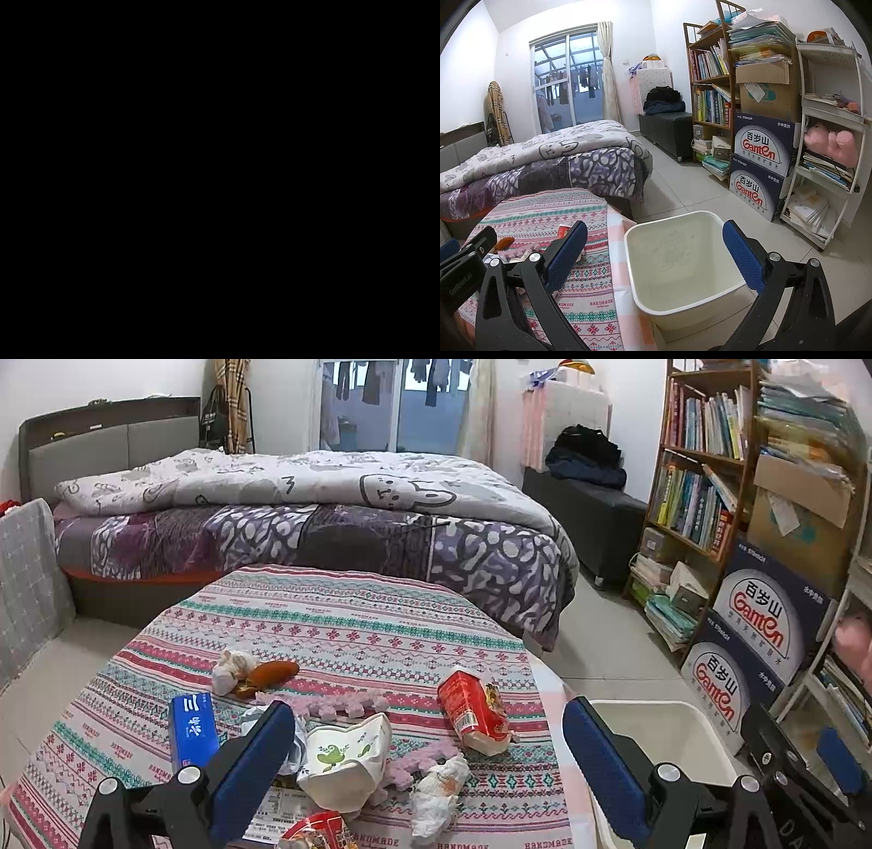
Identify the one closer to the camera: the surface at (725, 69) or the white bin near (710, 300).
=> The white bin near (710, 300).
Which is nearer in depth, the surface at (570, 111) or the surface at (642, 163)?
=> The surface at (642, 163).
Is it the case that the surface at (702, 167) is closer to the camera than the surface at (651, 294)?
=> Nope.
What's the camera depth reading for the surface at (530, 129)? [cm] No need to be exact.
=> 211 cm.
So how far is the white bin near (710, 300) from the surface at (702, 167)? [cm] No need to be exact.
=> 117 cm.
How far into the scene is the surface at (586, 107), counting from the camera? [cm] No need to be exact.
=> 237 cm.
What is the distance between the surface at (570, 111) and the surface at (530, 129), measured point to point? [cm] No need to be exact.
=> 78 cm.
